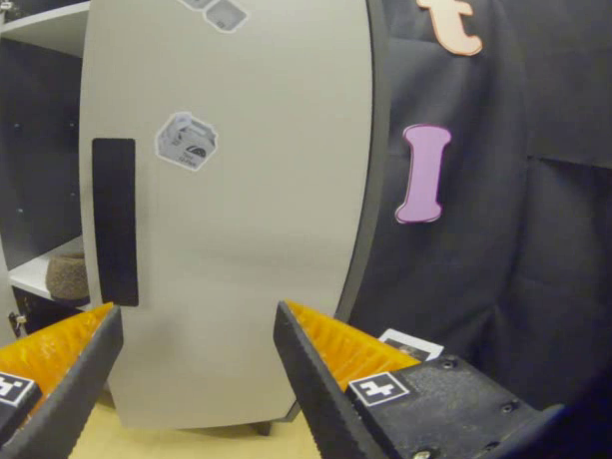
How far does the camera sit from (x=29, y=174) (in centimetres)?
37.4

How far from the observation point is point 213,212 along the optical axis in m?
0.259

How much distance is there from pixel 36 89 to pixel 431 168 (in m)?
0.951

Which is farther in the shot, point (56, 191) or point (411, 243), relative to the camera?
point (411, 243)

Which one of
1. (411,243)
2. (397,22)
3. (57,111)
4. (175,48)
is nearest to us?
(175,48)

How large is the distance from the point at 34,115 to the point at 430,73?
0.946 m

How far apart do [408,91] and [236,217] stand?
2.390 feet

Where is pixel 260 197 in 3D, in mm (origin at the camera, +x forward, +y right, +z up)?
(266, -39, 31)

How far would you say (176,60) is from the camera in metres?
0.207

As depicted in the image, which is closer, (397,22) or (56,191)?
(56,191)

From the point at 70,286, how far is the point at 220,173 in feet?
0.943

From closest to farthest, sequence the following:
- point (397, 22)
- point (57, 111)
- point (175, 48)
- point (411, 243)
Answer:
point (175, 48) → point (57, 111) → point (397, 22) → point (411, 243)

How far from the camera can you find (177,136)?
9.02 inches

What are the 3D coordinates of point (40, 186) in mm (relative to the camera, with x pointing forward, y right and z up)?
(410, -459, 75)

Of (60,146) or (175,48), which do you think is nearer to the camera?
(175,48)

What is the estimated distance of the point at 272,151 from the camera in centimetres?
25.6

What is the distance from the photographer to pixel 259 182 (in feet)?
0.858

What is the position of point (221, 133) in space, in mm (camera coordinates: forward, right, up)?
(239, -66, 88)

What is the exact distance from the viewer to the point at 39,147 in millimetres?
388

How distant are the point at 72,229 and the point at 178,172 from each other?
0.480 metres

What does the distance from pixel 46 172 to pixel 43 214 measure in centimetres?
9.1

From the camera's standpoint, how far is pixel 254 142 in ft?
0.817

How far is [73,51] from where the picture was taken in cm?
37.9
